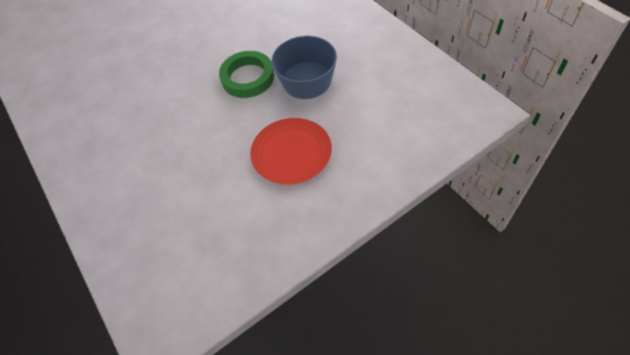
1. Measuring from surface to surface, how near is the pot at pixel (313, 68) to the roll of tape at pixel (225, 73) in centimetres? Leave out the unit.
1.3
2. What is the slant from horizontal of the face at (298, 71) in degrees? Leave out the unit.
0
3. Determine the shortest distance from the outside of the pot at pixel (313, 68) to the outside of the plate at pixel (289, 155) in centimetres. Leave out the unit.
5.3
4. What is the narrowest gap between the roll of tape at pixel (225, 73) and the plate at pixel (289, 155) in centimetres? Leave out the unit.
8.8
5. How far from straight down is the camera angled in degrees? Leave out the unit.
33
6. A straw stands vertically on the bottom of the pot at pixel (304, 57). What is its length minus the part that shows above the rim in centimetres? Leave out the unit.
5.6
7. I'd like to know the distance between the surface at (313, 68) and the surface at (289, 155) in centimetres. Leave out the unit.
21.7
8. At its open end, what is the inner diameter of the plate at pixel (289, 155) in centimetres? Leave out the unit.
14.5
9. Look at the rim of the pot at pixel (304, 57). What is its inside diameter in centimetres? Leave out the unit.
12.0
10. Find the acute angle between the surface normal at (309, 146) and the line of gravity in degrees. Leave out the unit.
0
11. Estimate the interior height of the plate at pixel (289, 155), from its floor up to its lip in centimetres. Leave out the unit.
0.8
